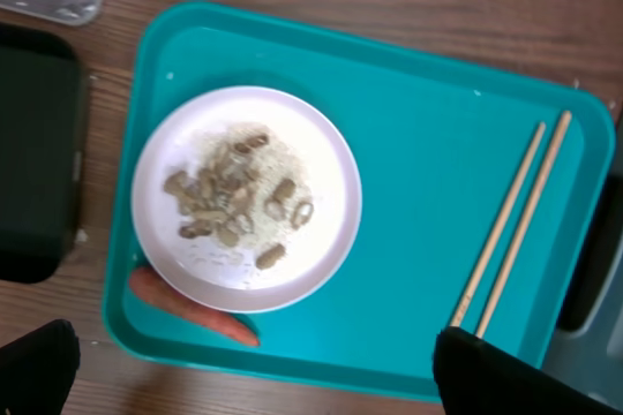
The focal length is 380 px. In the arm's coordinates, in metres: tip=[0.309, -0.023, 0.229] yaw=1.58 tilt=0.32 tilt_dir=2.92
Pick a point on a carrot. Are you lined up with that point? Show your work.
Carrot: at (155, 292)
Going straight down, the gripper lands at: (236, 212)
Gap right in the image: about -0.067 m
Gap up in the image: about -0.064 m
Image right, in the arm's axes = (cos(yaw), sin(yaw)) = (cos(1.58), sin(1.58)) = (-0.009, 1.000)
Image up, in the arm's axes = (-sin(yaw), cos(yaw)) = (-1.000, -0.009)
Move = gap right * image right + gap up * image up = -0.067 * (-0.009, 1.000) + (-0.064) * (-1.000, -0.009) = (0.065, -0.066) m
Goal = tip + move = (0.309, -0.023) + (0.065, -0.066) = (0.374, -0.089) m
Distance to move = sqrt(0.065^2 + (-0.066)^2) = 0.093 m
Lined up (within 0.02 m)? 0.093 >= 0.02, so no
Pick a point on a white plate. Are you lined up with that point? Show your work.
White plate: at (214, 274)
Going straight down, the gripper lands at: (236, 212)
Gap right in the image: about -0.020 m
Gap up in the image: about -0.058 m
Image right, in the arm's axes = (cos(yaw), sin(yaw)) = (cos(1.58), sin(1.58)) = (-0.009, 1.000)
Image up, in the arm's axes = (-sin(yaw), cos(yaw)) = (-1.000, -0.009)
Move = gap right * image right + gap up * image up = -0.020 * (-0.009, 1.000) + (-0.058) * (-1.000, -0.009) = (0.058, -0.019) m
Goal = tip + move = (0.309, -0.023) + (0.058, -0.019) = (0.367, -0.042) m
Distance to move = sqrt(0.058^2 + (-0.019)^2) = 0.061 m
Lined up (within 0.02 m)? 0.061 >= 0.02, so no
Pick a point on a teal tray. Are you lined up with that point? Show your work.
Teal tray: at (436, 115)
Going straight down, the gripper lands at: (236, 212)
Gap right in the image: about 0.173 m
Gap up in the image: about 0.081 m
Image right, in the arm's axes = (cos(yaw), sin(yaw)) = (cos(1.58), sin(1.58)) = (-0.009, 1.000)
Image up, in the arm's axes = (-sin(yaw), cos(yaw)) = (-1.000, -0.009)
Move = gap right * image right + gap up * image up = 0.173 * (-0.009, 1.000) + 0.081 * (-1.000, -0.009) = (-0.083, 0.172) m
Goal = tip + move = (0.309, -0.023) + (-0.083, 0.172) = (0.226, 0.149) m
Distance to move = sqrt((-0.083)^2 + 0.172^2) = 0.191 m
Lined up (within 0.02 m)? 0.191 >= 0.02, so no
